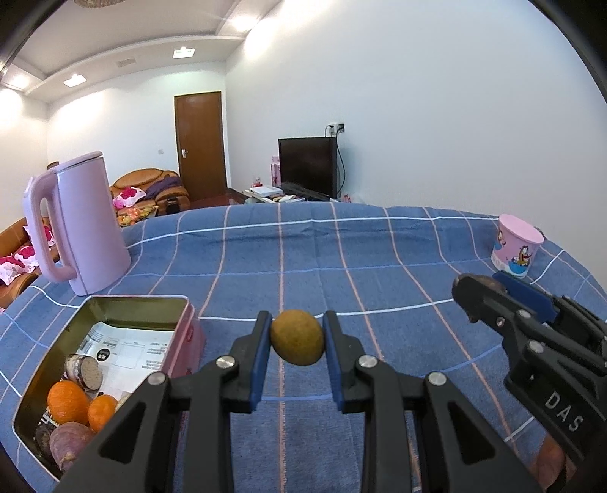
Let me know whether the point at (178, 265) is farther from the camera than 0.7 feet. yes
How far away does the point at (151, 159) sit from the point where this was shot? Answer in feet. Just the number. 10.2
From where the camera stands, is the point at (387, 284) or the point at (350, 117) closer? point at (387, 284)
How far is the point at (208, 129) from where the picture was taken? Answer in feet. Just the number. 11.4
What depth would a depth sensor at the camera report for the point at (305, 189)? Answer in feet. Just the number. 6.0
